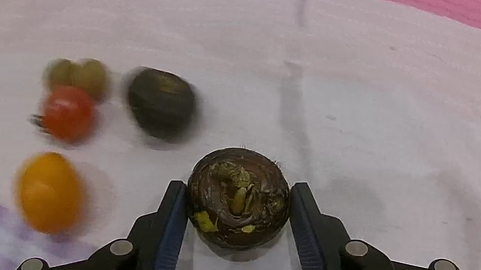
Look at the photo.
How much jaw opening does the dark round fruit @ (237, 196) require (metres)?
About 0.038 metres.
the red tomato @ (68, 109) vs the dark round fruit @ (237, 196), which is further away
The red tomato is deeper.
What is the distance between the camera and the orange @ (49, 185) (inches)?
Maybe 4.3 inches.
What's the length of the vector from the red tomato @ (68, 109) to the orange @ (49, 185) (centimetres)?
4.8 centimetres or so.
